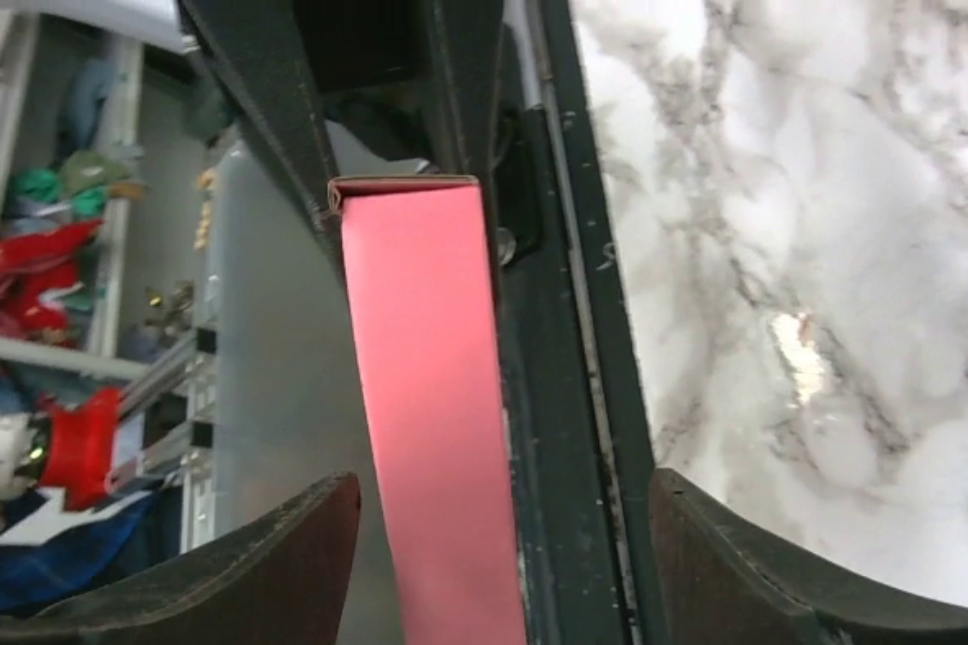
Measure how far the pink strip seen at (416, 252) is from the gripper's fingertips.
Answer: 6.1 cm
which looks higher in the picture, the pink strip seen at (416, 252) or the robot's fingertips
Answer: the pink strip seen at (416, 252)
